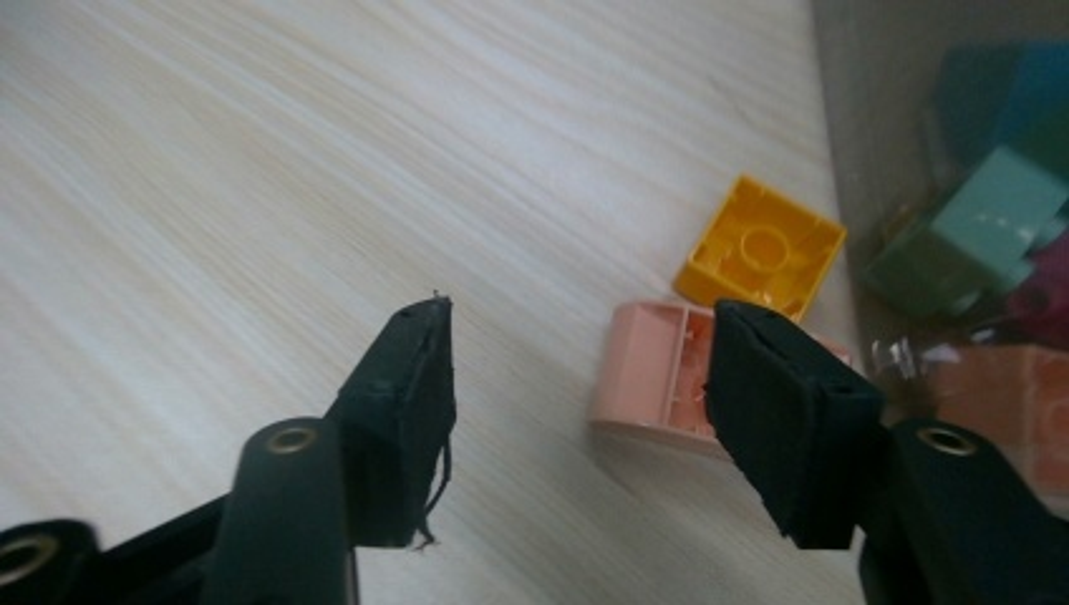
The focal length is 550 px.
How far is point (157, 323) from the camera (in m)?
0.16
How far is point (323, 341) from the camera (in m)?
0.16
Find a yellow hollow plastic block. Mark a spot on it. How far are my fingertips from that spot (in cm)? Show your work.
Where the fingertips would meet: pixel (576, 334), depth: about 11.2 cm
Yellow hollow plastic block: pixel (762, 255), depth: about 14.7 cm
Ahead = object depth - fingertip depth = 14.7 - 11.2 = 3.5 cm
Right of the fingertips: about 5.3 cm
Down from the fingertips: about -1.9 cm
Distance = sqrt(ahead^2 + right^2 + down^2) = sqrt(3.5^2 + 5.3^2 + (-1.9)^2) = 6.6 cm
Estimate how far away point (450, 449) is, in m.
0.15
